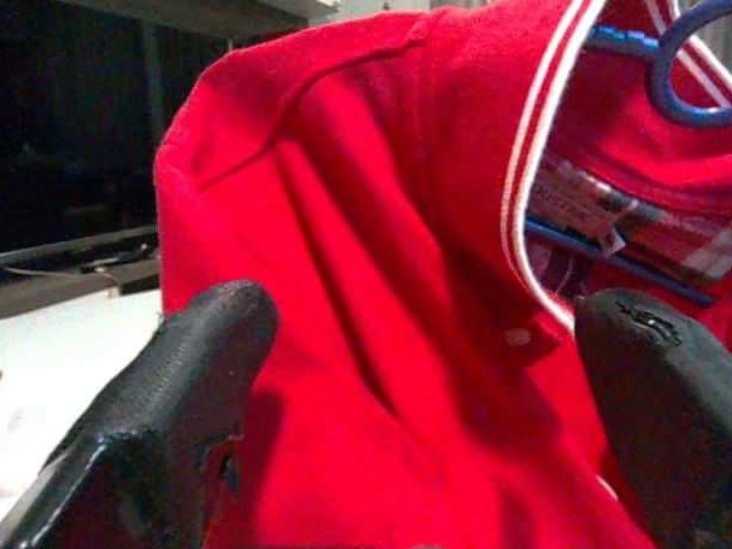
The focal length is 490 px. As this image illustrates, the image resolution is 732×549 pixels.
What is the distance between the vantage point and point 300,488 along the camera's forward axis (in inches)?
4.80

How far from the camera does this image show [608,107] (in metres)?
0.160

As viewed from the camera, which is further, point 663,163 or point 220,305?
point 663,163

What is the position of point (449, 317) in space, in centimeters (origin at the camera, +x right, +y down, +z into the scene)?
(2.5, 1.3, 14.8)

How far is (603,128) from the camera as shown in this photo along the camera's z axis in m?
0.164

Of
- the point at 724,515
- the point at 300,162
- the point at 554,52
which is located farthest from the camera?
the point at 300,162

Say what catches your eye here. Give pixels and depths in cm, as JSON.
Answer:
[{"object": "red fabric", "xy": [386, 282], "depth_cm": 15.3}]

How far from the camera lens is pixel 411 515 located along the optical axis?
0.125 metres

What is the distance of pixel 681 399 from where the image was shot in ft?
0.217

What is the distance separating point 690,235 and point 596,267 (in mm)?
33

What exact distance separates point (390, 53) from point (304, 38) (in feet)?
0.104

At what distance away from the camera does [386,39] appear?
152 mm

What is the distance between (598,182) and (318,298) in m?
0.107

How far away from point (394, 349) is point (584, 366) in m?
0.063

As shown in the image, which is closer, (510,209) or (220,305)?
(220,305)

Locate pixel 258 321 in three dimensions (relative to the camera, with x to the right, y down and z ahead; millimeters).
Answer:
(-19, 9, 89)

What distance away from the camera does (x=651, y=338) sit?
0.074 metres

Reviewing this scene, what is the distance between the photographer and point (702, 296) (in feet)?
0.605
